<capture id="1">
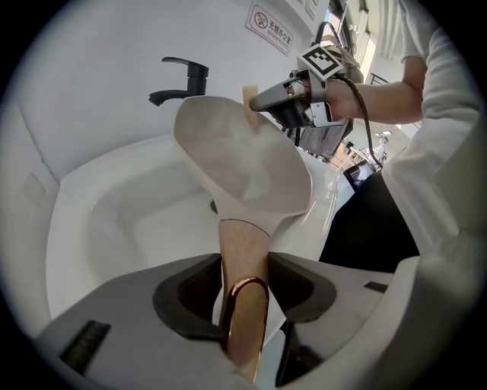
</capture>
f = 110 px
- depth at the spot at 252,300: 0.065 m.
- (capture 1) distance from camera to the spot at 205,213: 0.181 m.
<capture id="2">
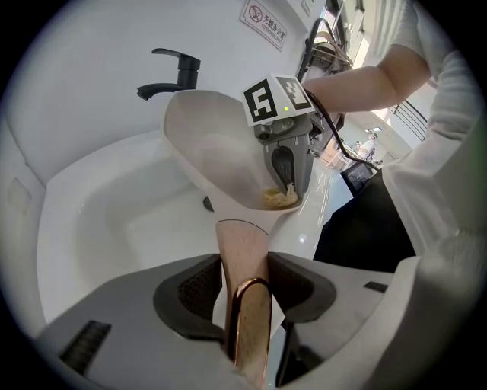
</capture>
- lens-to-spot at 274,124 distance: 0.161 m.
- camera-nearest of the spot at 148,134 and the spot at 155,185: The spot at 155,185.
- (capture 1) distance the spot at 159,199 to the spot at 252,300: 0.189 m.
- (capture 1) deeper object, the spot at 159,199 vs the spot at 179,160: The spot at 179,160.
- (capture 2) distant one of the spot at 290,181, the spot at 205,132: The spot at 205,132.
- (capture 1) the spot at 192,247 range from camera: 0.142 m.
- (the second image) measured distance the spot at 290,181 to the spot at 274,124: 0.099 m.
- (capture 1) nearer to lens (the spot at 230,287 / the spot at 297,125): The spot at 230,287.
